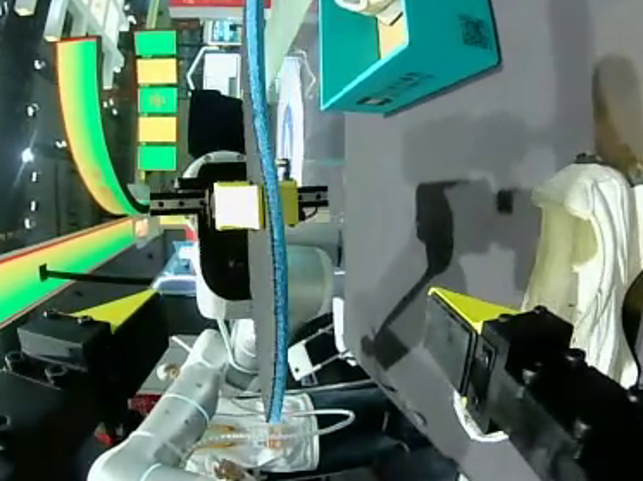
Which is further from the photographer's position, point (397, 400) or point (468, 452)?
point (397, 400)

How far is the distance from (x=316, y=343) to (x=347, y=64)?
2002mm

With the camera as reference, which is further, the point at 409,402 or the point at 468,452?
the point at 409,402

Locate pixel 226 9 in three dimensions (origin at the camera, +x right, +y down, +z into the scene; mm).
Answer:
(-1900, -4602, 6109)

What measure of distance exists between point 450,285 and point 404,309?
174 millimetres

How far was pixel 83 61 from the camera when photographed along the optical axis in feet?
18.123

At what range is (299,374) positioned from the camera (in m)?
2.185

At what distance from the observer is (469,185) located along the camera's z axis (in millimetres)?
484

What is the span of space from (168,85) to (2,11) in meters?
4.027

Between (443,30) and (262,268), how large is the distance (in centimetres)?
34.2

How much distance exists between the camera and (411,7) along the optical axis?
33.8 centimetres

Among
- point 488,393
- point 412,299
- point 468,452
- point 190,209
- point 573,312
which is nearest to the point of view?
point 488,393

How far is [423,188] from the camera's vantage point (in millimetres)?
610

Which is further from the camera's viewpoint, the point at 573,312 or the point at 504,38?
the point at 504,38

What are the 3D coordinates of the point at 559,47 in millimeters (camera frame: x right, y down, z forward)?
(259, -186, 286)

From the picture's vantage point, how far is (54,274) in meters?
6.164

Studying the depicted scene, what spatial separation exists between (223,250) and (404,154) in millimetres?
482

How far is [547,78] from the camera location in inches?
12.42

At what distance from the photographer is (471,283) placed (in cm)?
49.5

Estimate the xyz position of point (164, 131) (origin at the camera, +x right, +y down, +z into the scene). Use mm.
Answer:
(-3355, -2231, 7027)

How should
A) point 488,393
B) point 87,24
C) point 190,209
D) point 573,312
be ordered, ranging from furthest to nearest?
point 87,24, point 573,312, point 190,209, point 488,393

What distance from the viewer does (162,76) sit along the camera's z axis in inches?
264.14

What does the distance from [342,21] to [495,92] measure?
42.9 cm
